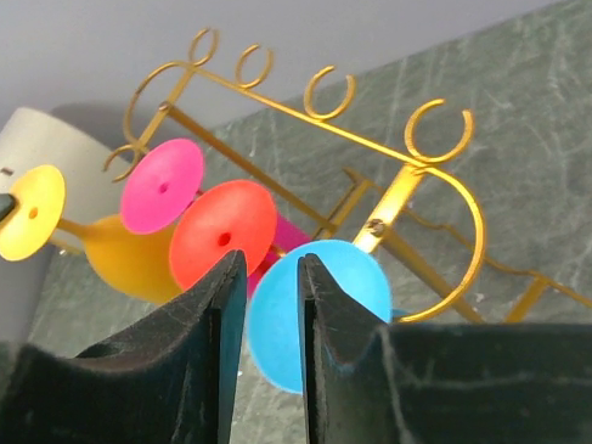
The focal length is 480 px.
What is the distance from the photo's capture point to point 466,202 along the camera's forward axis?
22.70 inches

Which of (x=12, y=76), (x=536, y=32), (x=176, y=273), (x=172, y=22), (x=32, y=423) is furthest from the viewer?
(x=12, y=76)

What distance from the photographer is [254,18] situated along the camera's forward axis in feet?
2.196

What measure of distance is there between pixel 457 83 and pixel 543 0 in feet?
0.506

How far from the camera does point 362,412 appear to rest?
0.136 feet

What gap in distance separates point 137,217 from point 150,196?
17 mm

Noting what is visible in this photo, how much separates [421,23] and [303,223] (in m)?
0.330

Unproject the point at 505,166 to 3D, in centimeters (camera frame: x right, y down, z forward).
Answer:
(25.0, -6.7, 57.1)

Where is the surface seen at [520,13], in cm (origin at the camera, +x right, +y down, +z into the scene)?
(31.0, -28.7, 64.7)

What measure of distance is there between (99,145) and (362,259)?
25.47 inches

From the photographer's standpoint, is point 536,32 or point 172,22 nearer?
point 536,32

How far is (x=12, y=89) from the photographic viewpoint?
2.661ft

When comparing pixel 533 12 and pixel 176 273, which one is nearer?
pixel 176 273

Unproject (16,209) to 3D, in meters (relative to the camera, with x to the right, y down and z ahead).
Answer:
(-0.216, -0.009, 0.363)

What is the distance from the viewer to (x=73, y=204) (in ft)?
2.432

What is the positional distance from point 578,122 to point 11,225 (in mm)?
587

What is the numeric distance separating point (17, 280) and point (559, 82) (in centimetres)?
100.2

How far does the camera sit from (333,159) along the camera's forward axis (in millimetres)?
711

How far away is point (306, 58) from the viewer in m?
0.737

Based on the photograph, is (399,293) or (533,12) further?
(533,12)

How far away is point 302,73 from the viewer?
0.764 metres

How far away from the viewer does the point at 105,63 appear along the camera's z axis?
0.755m

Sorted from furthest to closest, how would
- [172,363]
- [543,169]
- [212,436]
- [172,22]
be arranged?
[172,22] → [543,169] → [212,436] → [172,363]
